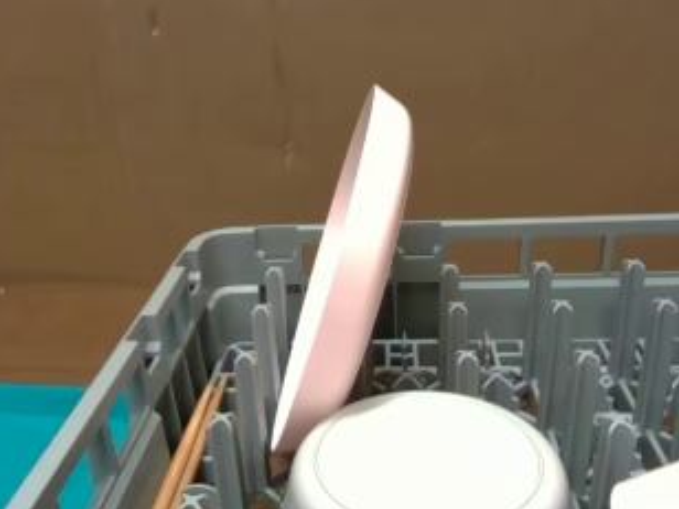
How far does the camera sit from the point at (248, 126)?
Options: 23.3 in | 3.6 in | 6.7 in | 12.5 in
23.3 in

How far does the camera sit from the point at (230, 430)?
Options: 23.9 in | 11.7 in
11.7 in

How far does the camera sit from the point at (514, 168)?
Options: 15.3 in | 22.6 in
22.6 in

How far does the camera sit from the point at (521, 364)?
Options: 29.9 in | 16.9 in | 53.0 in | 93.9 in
16.9 in

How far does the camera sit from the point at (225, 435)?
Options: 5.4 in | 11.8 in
11.8 in

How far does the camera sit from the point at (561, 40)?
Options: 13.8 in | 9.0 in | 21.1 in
21.1 in

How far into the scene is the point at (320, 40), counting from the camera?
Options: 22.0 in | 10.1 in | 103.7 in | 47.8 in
22.0 in

